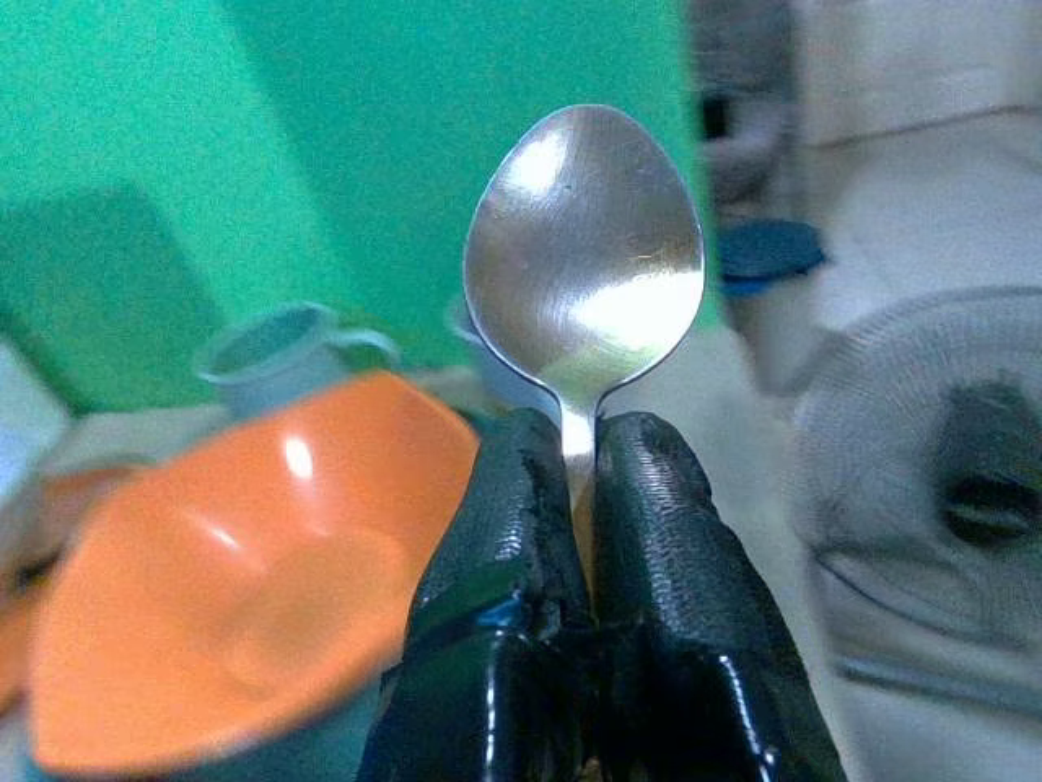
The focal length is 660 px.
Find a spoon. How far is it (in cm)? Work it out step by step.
Position in the image: (583, 263)
Edge pixels: (465, 293), (653, 366)
Size in the image = sqrt((653 - 465)^2 + (366 - 293)^2) = 202 px
Real size: about 3.6 cm
Distance = focal length * real size / size in the image = 660 * 3.6 / 202 = 11.8 cm
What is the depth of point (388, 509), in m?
0.32
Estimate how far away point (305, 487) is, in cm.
33.0
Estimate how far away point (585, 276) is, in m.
0.12
